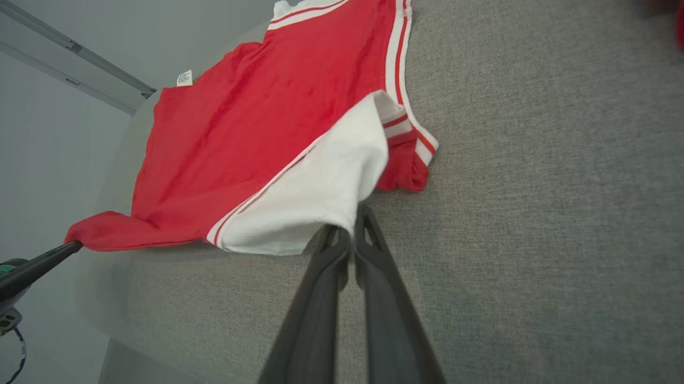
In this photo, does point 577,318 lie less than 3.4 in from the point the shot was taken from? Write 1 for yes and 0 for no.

0

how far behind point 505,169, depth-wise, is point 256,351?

2.9 in

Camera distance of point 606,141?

5.0 in

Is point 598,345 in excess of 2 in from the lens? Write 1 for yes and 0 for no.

1

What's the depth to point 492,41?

6.8 in

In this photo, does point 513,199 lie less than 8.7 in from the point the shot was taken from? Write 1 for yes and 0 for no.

1

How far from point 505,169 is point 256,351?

9.2 in

